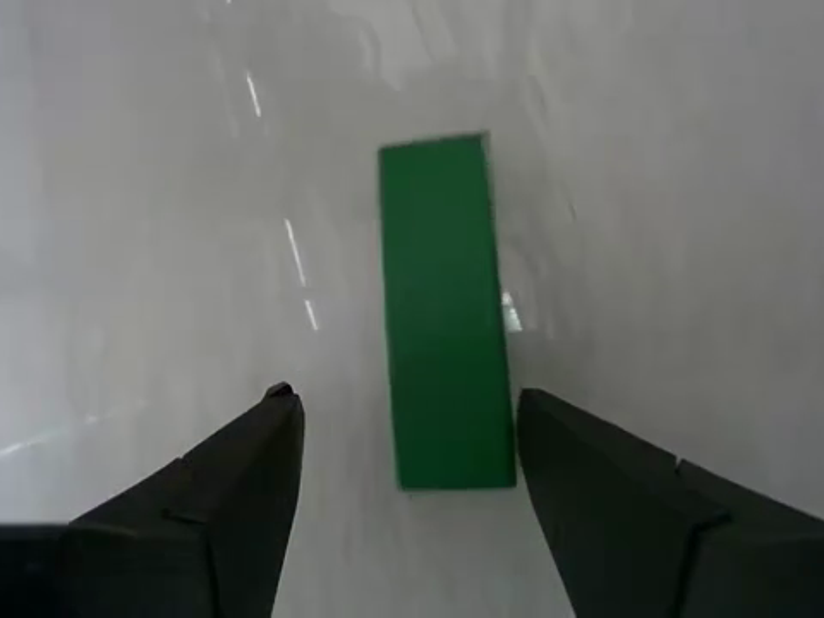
How long is the small green rectangular wooden block at x=447, y=309 please in cm? Round it. Use a full sentence.
In the real world, the longest dimension of the small green rectangular wooden block at x=447, y=309 is about 7 cm.
